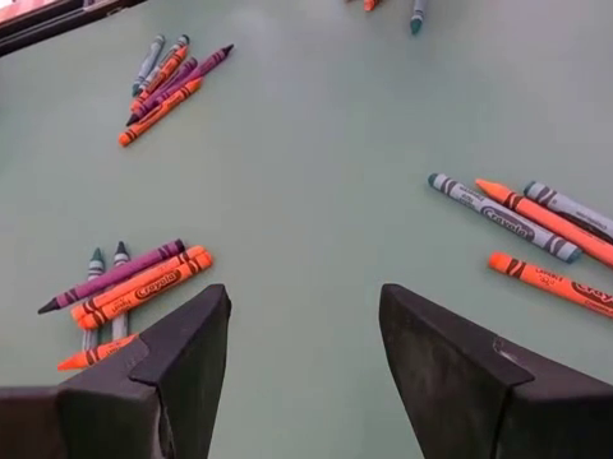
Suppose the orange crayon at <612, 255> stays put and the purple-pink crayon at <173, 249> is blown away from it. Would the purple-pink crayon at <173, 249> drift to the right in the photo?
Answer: No.
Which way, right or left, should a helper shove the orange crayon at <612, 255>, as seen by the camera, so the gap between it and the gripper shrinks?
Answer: Left.
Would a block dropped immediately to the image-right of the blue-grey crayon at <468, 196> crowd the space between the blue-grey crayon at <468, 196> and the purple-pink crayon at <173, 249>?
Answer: No.
